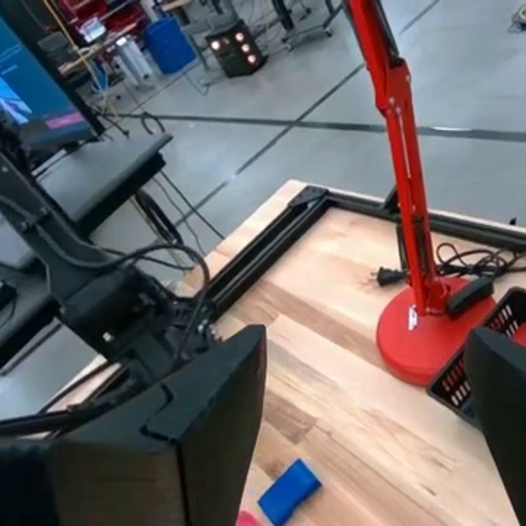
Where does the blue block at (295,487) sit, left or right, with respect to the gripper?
left
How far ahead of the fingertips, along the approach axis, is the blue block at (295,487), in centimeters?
28.4
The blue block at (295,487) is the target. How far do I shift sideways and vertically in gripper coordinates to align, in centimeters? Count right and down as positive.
[-4.1, 33.4]
